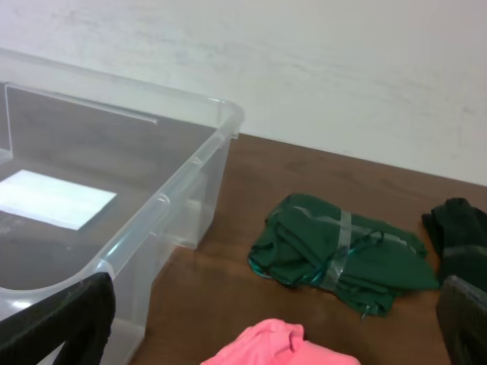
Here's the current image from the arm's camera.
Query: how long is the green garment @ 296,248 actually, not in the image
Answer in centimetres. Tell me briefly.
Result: Roughly 16.6 centimetres at its longest.
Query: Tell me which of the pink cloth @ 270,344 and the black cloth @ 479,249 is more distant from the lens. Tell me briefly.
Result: Probably the black cloth.
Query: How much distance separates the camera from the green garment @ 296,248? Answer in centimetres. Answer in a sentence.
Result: Its depth is about 31.5 centimetres.
